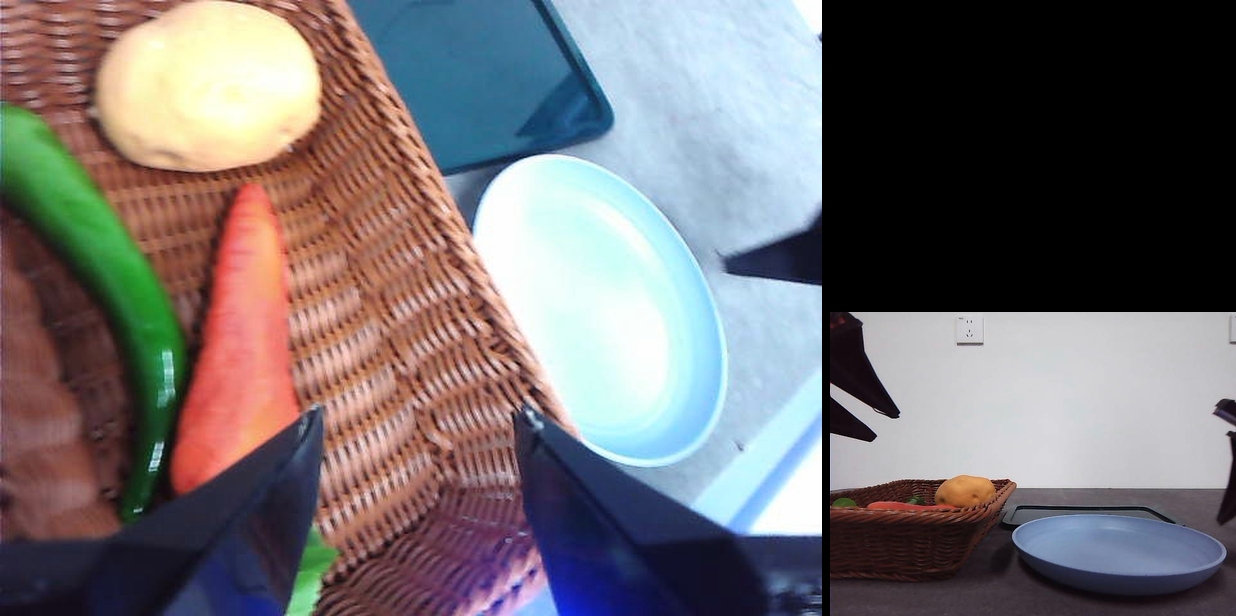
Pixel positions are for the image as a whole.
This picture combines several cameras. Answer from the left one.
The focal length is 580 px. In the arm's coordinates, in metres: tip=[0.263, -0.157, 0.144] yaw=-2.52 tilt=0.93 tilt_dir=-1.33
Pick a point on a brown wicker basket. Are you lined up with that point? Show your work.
Brown wicker basket: at (387, 348)
Going straight down, the gripper lands at: (278, 509)
Error right in the image ≈ 0.043 m
Error up in the image ≈ 0.075 m
Image right, in the arm's axes = (cos(yaw), sin(yaw)) = (cos(-2.52), sin(-2.52)) = (-0.813, -0.582)
Image up, in the arm's axes = (-sin(yaw), cos(yaw)) = (0.582, -0.813)
Move = error right × image right + error up × image up = 0.043 × (-0.813, -0.582) + 0.075 × (0.582, -0.813) = (0.009, -0.086) m
New position = tip + move = (0.263, -0.157) + (0.009, -0.086) = (0.272, -0.243) m
Length of the move = √(0.009² + (-0.086)²) = 0.086 m
Lined up (within 0.02 m)? 0.086 ≥ 0.02, so no
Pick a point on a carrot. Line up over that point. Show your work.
Carrot: at (238, 361)
Going straight down, the gripper lands at: (278, 509)
Error right in the image ≈ -0.029 m
Error up in the image ≈ 0.045 m
Image right, in the arm's axes = (cos(yaw), sin(yaw)) = (cos(-2.52), sin(-2.52)) = (-0.813, -0.582)
Image up, in the arm's axes = (-sin(yaw), cos(yaw)) = (0.582, -0.813)
Move = error right × image right + error up × image up = -0.029 × (-0.813, -0.582) + 0.045 × (0.582, -0.813) = (0.050, -0.020) m
New position = tip + move = (0.263, -0.157) + (0.050, -0.020) = (0.313, -0.177) m
Length of the move = √(0.050² + (-0.020)²) = 0.054 m
Lined up to begin with (within 0.02 m)? 0.054 ≥ 0.02, so no
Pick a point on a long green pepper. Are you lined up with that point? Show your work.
Long green pepper: at (110, 275)
Going straight down, the gripper lands at: (278, 509)
Error right in the image ≈ -0.076 m
Error up in the image ≈ 0.069 m
Image right, in the arm's axes = (cos(yaw), sin(yaw)) = (cos(-2.52), sin(-2.52)) = (-0.813, -0.582)
Image up, in the arm's axes = (-sin(yaw), cos(yaw)) = (0.582, -0.813)
Move = error right × image right + error up × image up = -0.076 × (-0.813, -0.582) + 0.069 × (0.582, -0.813) = (0.102, -0.012) m
New position = tip + move = (0.263, -0.157) + (0.102, -0.012) = (0.365, -0.169) m
Length of the move = √(0.102² + (-0.012)²) = 0.103 m
Lined up (within 0.02 m)? 0.103 ≥ 0.02, so no
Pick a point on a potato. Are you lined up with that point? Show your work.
Potato: at (208, 83)
Going straight down, the gripper lands at: (278, 509)
Error right in the image ≈ -0.059 m
Error up in the image ≈ 0.141 m
Image right, in the arm's axes = (cos(yaw), sin(yaw)) = (cos(-2.52), sin(-2.52)) = (-0.813, -0.582)
Image up, in the arm's axes = (-sin(yaw), cos(yaw)) = (0.582, -0.813)
Move = error right × image right + error up × image up = -0.059 × (-0.813, -0.582) + 0.141 × (0.582, -0.813) = (0.130, -0.080) m
New position = tip + move = (0.263, -0.157) + (0.130, -0.080) = (0.393, -0.237) m
Length of the move = √(0.130² + (-0.080)²) = 0.153 m
Lined up (within 0.02 m)? 0.153 ≥ 0.02, so no
